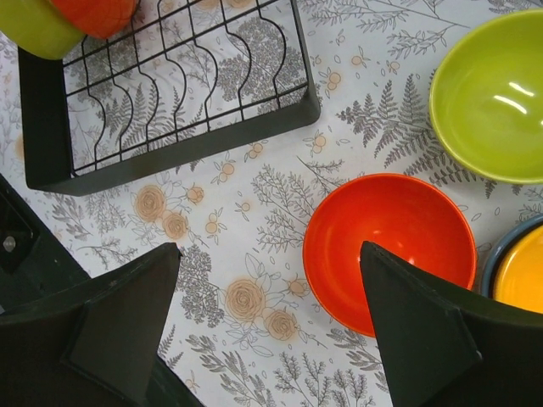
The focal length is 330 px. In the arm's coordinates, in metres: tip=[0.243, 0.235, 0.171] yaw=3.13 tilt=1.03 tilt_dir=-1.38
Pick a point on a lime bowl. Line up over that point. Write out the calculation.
Lime bowl: at (487, 84)
Going straight down, the gripper lands at: (316, 250)
Gap right in the picture ≈ 0.124 m
Gap up in the picture ≈ 0.117 m
Picture right, in the arm's axes = (cos(yaw), sin(yaw)) = (cos(3.13), sin(3.13)) = (-1.000, 0.012)
Picture up, in the arm's axes = (-sin(yaw), cos(yaw)) = (-0.012, -1.000)
Move = gap right × picture right + gap up × picture up = 0.124 × (-1.000, 0.012) + 0.117 × (-0.012, -1.000) = (-0.125, -0.116) m
Target = tip + move = (0.243, 0.235) + (-0.125, -0.116) = (0.118, 0.119) m
Length of the move = √((-0.125)² + (-0.116)²) = 0.171 m
Lined up before the move (within 0.02 m)? 0.171 ≥ 0.02, so no
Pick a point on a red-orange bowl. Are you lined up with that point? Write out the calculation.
Red-orange bowl: at (396, 211)
Going straight down, the gripper lands at: (316, 250)
Gap right in the picture ≈ 0.058 m
Gap up in the picture ≈ 0.029 m
Picture right, in the arm's axes = (cos(yaw), sin(yaw)) = (cos(3.13), sin(3.13)) = (-1.000, 0.012)
Picture up, in the arm's axes = (-sin(yaw), cos(yaw)) = (-0.012, -1.000)
Move = gap right × picture right + gap up × picture up = 0.058 × (-1.000, 0.012) + 0.029 × (-0.012, -1.000) = (-0.058, -0.028) m
Target = tip + move = (0.243, 0.235) + (-0.058, -0.028) = (0.185, 0.207) m
Length of the move = √((-0.058)² + (-0.028)²) = 0.064 m
Lined up (within 0.02 m)? 0.064 ≥ 0.02, so no
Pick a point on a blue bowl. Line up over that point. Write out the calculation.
Blue bowl: at (498, 252)
Going straight down, the gripper lands at: (316, 250)
Gap right in the picture ≈ 0.119 m
Gap up in the picture ≈ -0.002 m
Picture right, in the arm's axes = (cos(yaw), sin(yaw)) = (cos(3.13), sin(3.13)) = (-1.000, 0.012)
Picture up, in the arm's axes = (-sin(yaw), cos(yaw)) = (-0.012, -1.000)
Move = gap right × picture right + gap up × picture up = 0.119 × (-1.000, 0.012) + (-0.002) × (-0.012, -1.000) = (-0.119, 0.003) m
Target = tip + move = (0.243, 0.235) + (-0.119, 0.003) = (0.124, 0.238) m
Length of the move = √((-0.119)² + 0.003²) = 0.119 m
Lined up before the move (within 0.02 m)? 0.119 ≥ 0.02, so no
